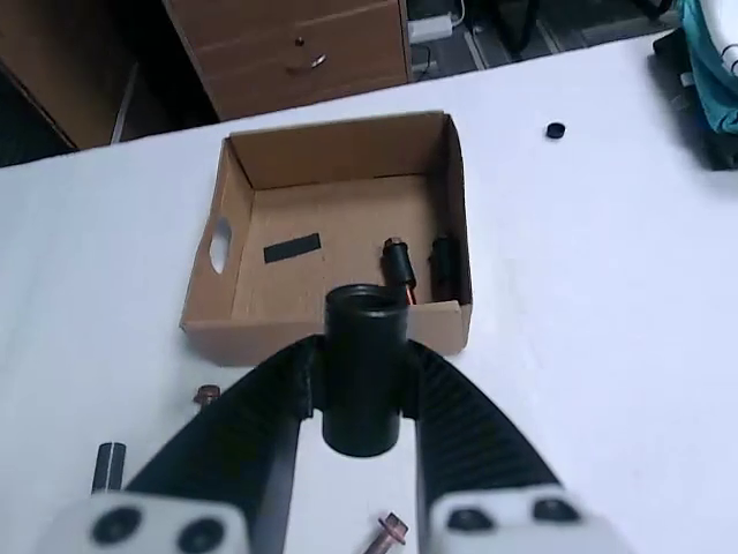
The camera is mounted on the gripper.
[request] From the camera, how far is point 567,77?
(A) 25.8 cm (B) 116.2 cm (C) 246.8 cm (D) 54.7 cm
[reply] (D) 54.7 cm
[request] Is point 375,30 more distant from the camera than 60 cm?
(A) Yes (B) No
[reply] (A) Yes
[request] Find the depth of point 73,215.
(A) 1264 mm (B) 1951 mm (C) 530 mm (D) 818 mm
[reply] (C) 530 mm
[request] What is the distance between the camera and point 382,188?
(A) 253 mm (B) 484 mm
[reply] (B) 484 mm
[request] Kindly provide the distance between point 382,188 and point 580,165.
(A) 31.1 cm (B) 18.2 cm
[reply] (B) 18.2 cm
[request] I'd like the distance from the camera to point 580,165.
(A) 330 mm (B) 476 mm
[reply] (B) 476 mm
